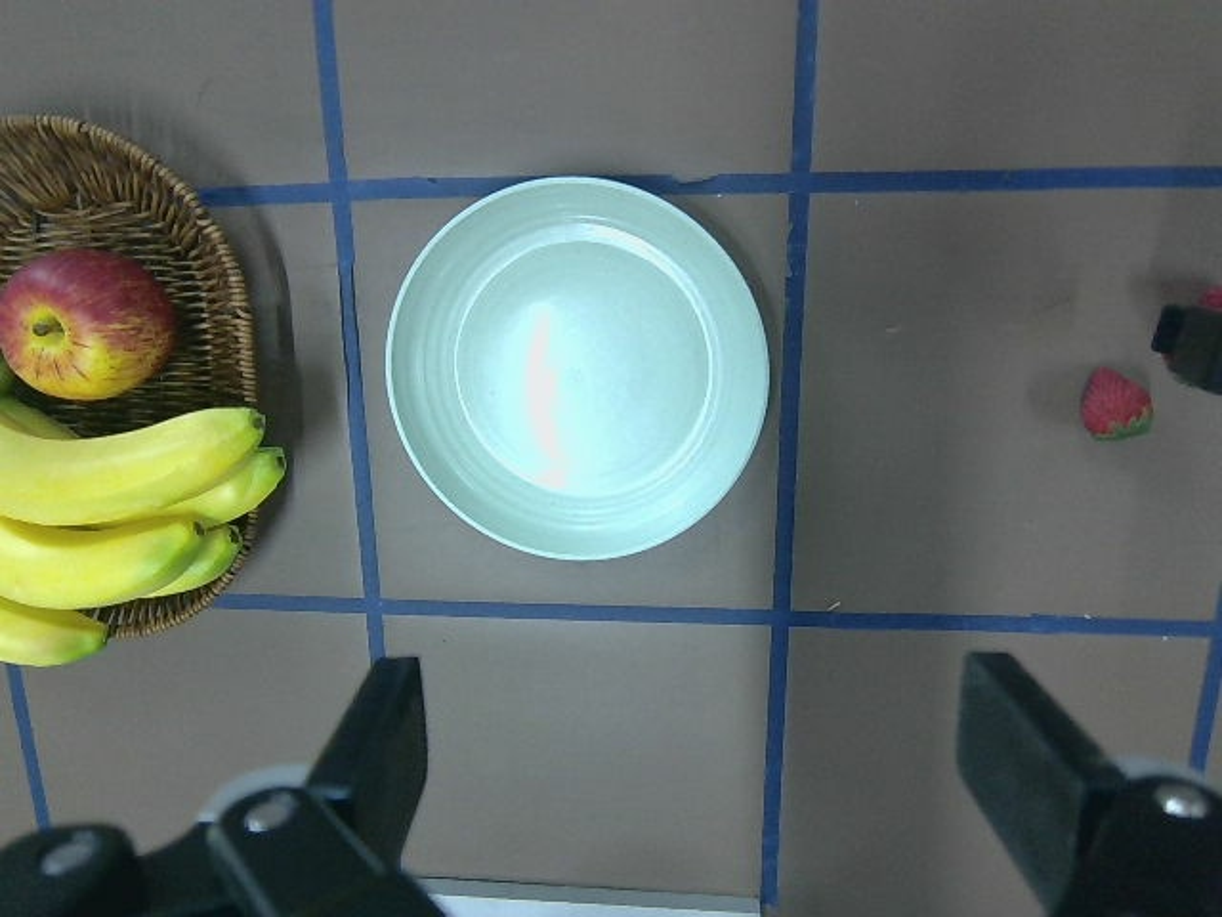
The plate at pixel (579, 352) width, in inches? 7.8
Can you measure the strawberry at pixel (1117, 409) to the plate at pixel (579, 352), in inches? 10.6
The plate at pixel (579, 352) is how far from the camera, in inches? 18.7
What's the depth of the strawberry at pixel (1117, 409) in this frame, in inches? 17.2
